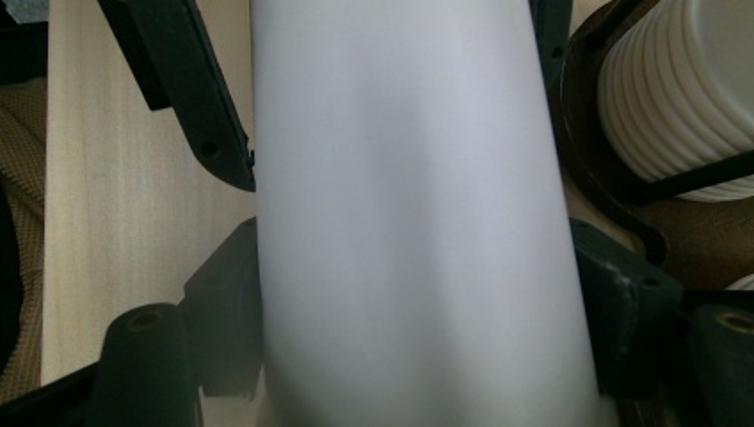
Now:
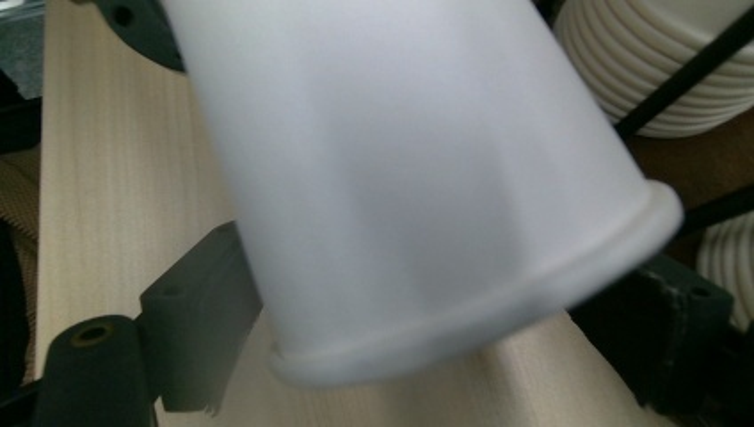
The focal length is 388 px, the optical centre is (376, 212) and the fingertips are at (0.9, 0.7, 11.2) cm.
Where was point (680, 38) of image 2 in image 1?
[741, 125]
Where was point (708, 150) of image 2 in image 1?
[731, 218]
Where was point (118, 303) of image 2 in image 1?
[127, 299]
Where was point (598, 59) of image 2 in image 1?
[651, 125]
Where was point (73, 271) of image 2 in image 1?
[80, 258]
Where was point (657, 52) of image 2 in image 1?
[714, 133]
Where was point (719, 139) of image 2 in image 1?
[744, 209]
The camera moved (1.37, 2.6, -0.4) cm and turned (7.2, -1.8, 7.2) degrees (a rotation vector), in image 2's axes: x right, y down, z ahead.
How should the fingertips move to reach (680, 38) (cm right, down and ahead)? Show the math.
Same point in image 1: (741, 125)
Lens distortion: small
Corrected for the turn = (741, 125) rotated by (-7.2, 1.8, -7.2) degrees = (743, 128)
Shift in y = 128 - 38 = 90 px
Pixels from centre = 128 - 212 = -84 px
Depth = (focal length * move down - pixels from centre * move ahead) / shift = (388 * 2.6 - (-84) * (-0.4)) / 90 = (1008.8 - 33.6) / 90 = 975.2 / 90 = 10.8 cm
Right of the camera = (x - centre x) * depth / focal length = (680 - 376) * 10.8 / 388 = 8.5 cm
Down from the camera = (y - centre y) * depth / focal length = (38 - 212) * 10.8 / 388 = -4.8 cm
From the fingertips = (right, down, depth) - fingertips = (8.5, -4.8, 10.8) - (0.9, 0.7, 11.2) = (7.6, -5.5, -0.4) cm
Between the fingers? no
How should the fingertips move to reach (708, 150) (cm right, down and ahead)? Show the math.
Same point in image 1: (731, 218)
Lens distortion: small
Corrected for the turn = (731, 218) rotated by (-7.2, 1.8, -7.2) degrees = (756, 221)
Shift in y = 221 - 150 = 71 px
Pixels from centre = 221 - 212 = 9 px
Depth = (focal length * move down - pixels from centre * move ahead) / shift = (388 * 2.6 - 9 * (-0.4)) / 71 = (1008.8 - (-3.6)) / 71 = 1012.4 / 71 = 14.3 cm
Right of the camera ~ 12.4 cm
Down from the camera ~ -2.3 cm
From the fingertips = (right, down, depth) - fingertips = (12.4, -2.3, 14.3) - (0.9, 0.7, 11.2) = (11.5, -3.0, 3.1) cm
Between the fingers? no
